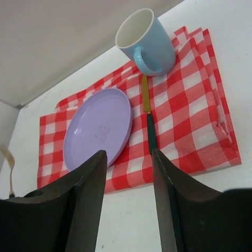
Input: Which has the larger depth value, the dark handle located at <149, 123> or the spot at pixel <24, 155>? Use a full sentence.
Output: Given the dark handle located at <149, 123> and the spot at pixel <24, 155>, the farther one from the lens is the spot at pixel <24, 155>.
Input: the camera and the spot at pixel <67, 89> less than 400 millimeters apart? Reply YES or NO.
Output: NO
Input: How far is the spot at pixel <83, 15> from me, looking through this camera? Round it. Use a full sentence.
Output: Looking through the camera, the spot at pixel <83, 15> is about 54 centimeters away.
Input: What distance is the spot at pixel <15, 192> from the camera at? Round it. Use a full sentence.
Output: The range from the camera to the spot at pixel <15, 192> is 62 centimeters.
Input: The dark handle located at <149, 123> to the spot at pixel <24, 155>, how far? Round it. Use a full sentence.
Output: The 3D distance between the dark handle located at <149, 123> and the spot at pixel <24, 155> comes to 49 centimeters.
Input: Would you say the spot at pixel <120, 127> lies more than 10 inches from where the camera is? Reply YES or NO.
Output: YES
